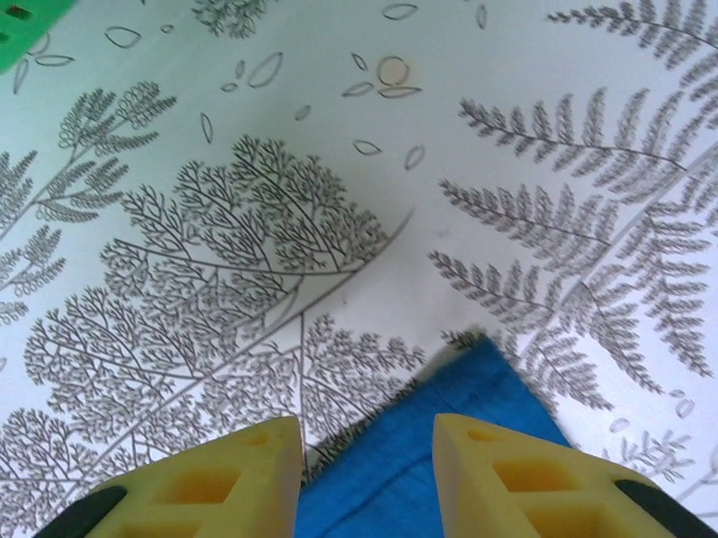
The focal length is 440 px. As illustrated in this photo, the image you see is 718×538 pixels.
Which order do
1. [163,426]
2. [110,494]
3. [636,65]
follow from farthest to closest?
[163,426] > [636,65] > [110,494]

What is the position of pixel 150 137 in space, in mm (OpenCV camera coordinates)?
(-56, -35, 114)

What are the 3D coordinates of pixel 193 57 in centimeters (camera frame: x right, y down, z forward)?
(-4.3, -5.4, 11.1)

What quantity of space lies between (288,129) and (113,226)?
5.5cm

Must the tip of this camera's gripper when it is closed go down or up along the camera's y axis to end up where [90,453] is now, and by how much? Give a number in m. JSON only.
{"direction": "down", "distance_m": 0.018}

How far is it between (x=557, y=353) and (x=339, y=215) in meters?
0.07

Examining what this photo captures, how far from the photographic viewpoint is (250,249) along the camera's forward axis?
11.6 cm

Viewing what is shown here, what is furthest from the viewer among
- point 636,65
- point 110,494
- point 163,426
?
point 163,426

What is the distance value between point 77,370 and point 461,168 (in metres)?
0.12

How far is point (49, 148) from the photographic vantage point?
4.60 inches

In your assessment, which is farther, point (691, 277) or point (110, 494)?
point (691, 277)

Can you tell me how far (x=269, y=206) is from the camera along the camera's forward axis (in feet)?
0.38

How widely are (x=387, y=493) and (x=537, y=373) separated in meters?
0.05

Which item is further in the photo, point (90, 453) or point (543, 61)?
point (90, 453)

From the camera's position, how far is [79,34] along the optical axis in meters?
0.11

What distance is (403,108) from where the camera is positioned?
0.11m

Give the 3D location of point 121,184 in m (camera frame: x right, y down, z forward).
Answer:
(-0.065, -0.023, 0.117)

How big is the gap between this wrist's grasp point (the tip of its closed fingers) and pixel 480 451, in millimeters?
28

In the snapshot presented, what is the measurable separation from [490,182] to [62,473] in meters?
0.15

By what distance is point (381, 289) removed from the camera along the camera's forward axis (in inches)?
4.51

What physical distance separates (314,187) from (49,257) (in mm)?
77

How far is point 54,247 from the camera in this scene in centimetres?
12.0

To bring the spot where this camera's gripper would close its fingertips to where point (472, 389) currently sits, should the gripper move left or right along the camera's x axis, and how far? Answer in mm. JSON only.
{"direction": "right", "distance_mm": 28}

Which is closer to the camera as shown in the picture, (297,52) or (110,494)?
(110,494)

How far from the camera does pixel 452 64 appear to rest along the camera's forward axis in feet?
0.35

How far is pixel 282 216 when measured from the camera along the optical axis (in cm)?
11.4

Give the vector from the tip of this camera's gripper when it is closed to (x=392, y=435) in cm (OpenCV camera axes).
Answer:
(0.7, 0.9, 2.5)
